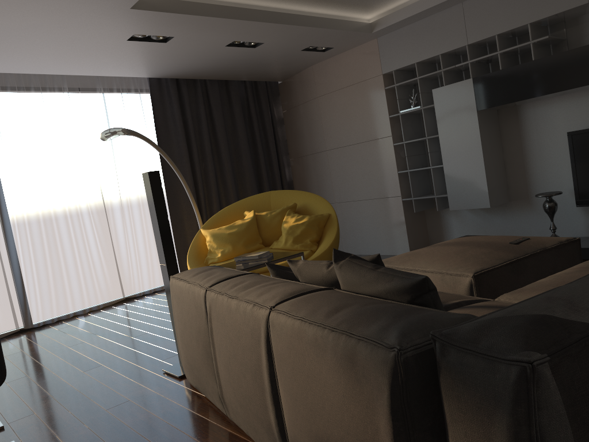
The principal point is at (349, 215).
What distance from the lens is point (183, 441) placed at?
2278 millimetres

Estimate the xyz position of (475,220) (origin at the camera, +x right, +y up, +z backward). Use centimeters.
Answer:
(139, -5, -563)

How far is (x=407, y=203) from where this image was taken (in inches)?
233

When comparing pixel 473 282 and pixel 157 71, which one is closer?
pixel 473 282

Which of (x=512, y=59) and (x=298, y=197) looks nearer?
(x=512, y=59)

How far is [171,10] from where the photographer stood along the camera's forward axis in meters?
3.92

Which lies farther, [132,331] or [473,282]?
[132,331]

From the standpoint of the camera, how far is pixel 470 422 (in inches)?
40.4

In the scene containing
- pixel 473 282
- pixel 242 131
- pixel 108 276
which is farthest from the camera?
pixel 242 131

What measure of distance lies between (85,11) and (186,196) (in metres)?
2.84

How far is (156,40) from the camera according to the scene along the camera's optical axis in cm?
457

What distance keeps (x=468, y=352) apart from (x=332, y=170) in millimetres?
5675

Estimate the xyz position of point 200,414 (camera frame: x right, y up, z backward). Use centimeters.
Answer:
(-75, -99, -253)

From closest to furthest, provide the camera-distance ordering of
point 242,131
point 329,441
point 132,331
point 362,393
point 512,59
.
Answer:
point 362,393 < point 329,441 < point 132,331 < point 512,59 < point 242,131

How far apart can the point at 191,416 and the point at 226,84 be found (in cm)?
513

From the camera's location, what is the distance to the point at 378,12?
537cm

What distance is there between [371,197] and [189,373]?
151 inches

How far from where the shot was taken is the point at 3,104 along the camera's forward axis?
5.14 meters

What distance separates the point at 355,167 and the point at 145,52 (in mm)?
2678

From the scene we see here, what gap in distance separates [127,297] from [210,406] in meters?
3.88

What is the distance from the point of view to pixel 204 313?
2325mm

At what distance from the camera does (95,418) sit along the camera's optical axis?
2.69 m

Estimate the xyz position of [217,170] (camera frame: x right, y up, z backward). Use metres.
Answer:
(-1.75, 0.60, -6.66)
